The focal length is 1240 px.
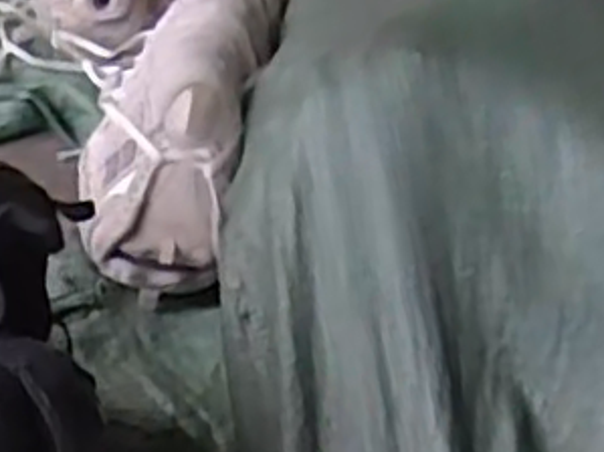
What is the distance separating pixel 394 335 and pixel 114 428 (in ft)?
0.756

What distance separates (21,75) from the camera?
52.65 inches

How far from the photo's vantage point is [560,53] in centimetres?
95.8

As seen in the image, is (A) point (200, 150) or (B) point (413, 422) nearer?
(B) point (413, 422)

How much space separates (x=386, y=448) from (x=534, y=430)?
0.418 ft

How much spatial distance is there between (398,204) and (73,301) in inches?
13.53

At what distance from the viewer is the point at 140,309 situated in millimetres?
1117

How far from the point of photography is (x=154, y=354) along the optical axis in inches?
42.63

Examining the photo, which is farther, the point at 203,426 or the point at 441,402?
the point at 203,426

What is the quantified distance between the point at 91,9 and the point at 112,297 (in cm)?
44.5

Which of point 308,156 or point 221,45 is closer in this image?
point 308,156

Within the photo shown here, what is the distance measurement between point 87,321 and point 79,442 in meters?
0.438

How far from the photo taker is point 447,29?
0.962 m

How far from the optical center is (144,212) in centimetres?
108.6

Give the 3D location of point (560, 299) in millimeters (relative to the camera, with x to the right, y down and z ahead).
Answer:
(189, 55, 937)

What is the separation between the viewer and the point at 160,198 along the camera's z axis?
1.089 m

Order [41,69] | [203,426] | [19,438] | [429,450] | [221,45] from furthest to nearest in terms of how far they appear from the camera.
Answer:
[41,69], [221,45], [203,426], [429,450], [19,438]

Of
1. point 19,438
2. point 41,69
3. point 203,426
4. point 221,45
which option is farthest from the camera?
point 41,69

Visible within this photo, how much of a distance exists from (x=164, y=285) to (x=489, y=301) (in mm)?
314

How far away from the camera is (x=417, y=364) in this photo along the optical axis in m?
0.891

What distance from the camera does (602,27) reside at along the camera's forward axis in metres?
0.964

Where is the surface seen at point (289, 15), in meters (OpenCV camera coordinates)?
(-0.013, -0.215, 1.285)

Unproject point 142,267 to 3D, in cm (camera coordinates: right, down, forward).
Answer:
(-14.1, 3.6, 109.4)
